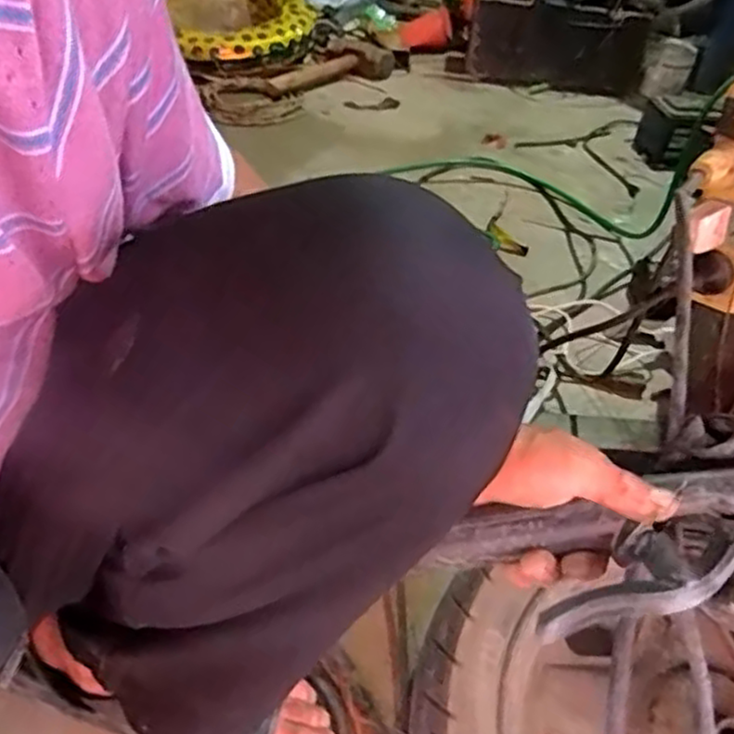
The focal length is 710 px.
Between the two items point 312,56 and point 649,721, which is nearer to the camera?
point 649,721

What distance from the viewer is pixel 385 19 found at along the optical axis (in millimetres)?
1794

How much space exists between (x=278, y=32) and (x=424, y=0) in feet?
2.42

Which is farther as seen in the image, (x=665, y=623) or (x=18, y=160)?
(x=665, y=623)

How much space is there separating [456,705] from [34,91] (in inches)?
17.88

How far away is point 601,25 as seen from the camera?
1.45 meters

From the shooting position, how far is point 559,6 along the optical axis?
1.47 m

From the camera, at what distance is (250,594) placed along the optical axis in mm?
292

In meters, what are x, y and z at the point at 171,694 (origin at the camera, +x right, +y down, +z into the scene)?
(-0.113, 0.190, 0.405)

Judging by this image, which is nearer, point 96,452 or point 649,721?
point 96,452

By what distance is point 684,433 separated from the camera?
452 millimetres

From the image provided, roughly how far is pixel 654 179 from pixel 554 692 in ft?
3.21

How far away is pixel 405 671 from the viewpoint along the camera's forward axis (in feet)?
1.86

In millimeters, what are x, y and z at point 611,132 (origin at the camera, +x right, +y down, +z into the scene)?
(482, -461, 1397)

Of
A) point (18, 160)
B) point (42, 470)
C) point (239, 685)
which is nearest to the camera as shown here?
point (18, 160)

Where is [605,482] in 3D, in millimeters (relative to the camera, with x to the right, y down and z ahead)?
(137, 67, 403)

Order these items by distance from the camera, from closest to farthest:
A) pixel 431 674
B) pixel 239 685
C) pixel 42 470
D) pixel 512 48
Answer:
pixel 42 470, pixel 239 685, pixel 431 674, pixel 512 48

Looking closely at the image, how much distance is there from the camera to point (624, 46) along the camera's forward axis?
56.80 inches

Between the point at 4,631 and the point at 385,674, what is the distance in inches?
12.39

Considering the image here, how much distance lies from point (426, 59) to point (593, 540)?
4.757 ft

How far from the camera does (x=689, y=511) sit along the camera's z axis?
0.42 metres

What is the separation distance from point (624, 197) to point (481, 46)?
1.933 feet

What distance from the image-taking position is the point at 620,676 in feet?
1.46
